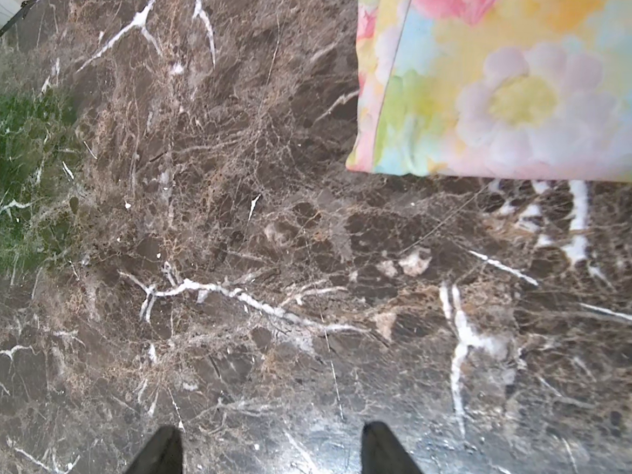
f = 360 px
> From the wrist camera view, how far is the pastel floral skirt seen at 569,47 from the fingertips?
17.1 cm
